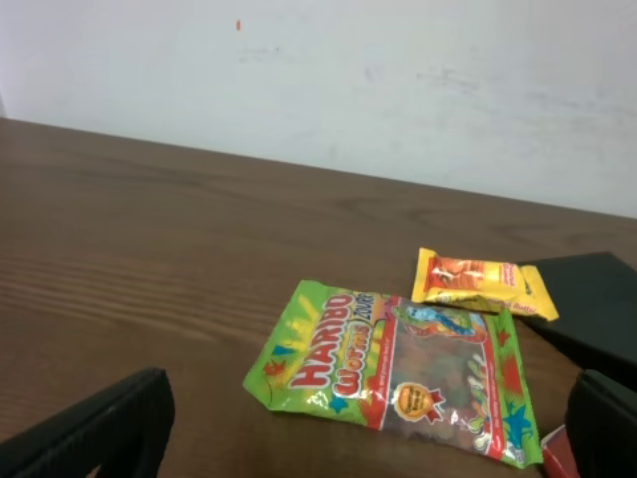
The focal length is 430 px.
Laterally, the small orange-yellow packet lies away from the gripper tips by 10.2cm to the right.
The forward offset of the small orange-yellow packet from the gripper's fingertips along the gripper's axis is 25.0cm.
